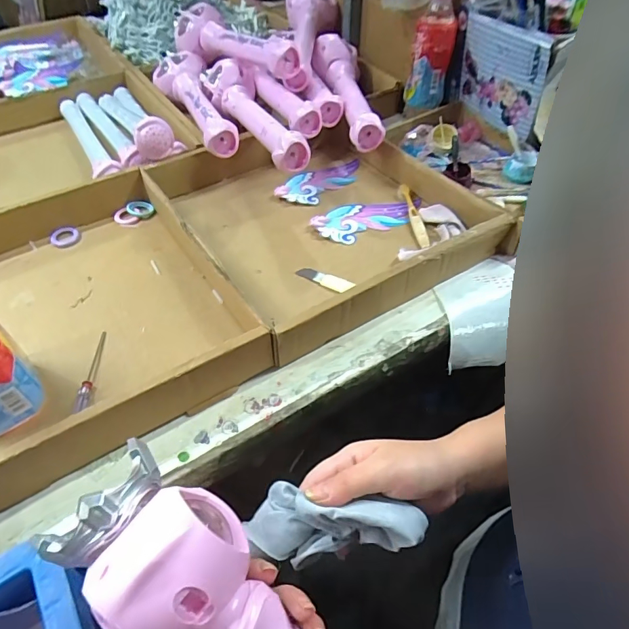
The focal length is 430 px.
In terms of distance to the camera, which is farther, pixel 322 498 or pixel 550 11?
pixel 550 11

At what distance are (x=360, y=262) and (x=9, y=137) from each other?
0.671 m

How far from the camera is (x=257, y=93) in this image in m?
0.813

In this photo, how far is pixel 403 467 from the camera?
29.6cm

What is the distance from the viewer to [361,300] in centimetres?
47.7

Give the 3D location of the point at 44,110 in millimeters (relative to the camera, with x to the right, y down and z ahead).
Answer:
(-487, -363, 789)

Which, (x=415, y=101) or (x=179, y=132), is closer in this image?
(x=179, y=132)

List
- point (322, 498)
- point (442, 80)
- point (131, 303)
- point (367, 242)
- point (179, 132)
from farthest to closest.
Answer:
point (442, 80) > point (179, 132) > point (367, 242) > point (131, 303) > point (322, 498)

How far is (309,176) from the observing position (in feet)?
2.311

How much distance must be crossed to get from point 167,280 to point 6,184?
382mm

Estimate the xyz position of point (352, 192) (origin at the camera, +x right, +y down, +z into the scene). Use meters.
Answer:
(0.058, -0.186, 0.689)

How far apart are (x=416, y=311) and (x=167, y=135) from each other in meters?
0.423

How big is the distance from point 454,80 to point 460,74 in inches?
0.48

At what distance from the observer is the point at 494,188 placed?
0.672m

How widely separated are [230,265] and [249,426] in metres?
0.219

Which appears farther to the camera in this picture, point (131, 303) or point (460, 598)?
point (131, 303)

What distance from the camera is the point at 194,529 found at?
0.217 m

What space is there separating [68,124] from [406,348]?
2.366ft

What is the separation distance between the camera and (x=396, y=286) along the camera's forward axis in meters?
0.500

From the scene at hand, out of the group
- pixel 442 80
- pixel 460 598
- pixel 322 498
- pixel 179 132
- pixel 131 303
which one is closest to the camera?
pixel 322 498

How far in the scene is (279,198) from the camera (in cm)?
66.6

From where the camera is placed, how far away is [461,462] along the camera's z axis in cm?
31.3

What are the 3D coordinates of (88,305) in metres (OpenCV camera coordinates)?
(-0.272, -0.009, 0.511)
